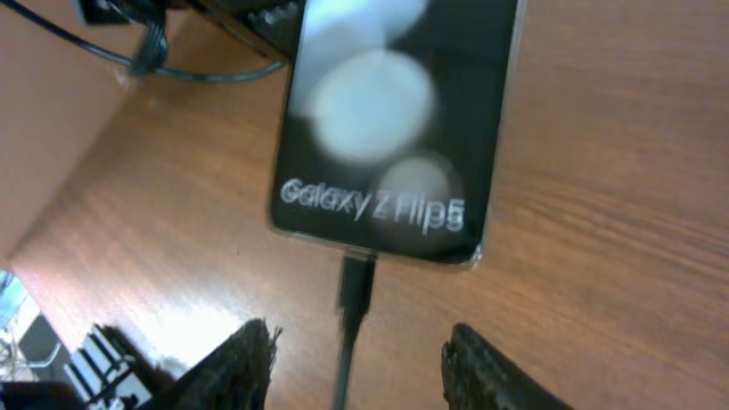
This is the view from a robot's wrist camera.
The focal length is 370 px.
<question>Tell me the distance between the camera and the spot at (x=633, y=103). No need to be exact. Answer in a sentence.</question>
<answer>Its depth is about 13 inches.</answer>
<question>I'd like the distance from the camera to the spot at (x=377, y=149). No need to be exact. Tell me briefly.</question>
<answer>Around 4 inches.</answer>
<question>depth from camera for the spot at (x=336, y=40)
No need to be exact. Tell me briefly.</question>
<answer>Looks like 5 inches.</answer>
